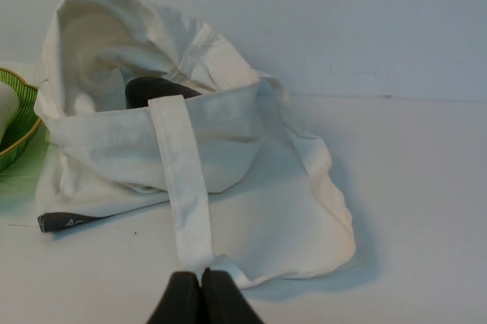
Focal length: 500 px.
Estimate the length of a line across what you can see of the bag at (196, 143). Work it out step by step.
Actual size: about 24.4 cm
Endpoints: (37, 98), (331, 181)
Apparent size = sqrt((331 - 37)^2 + (181 - 98)^2) = 305 px
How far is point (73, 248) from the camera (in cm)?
34.5
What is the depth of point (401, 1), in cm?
49.3
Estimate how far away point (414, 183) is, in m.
0.421
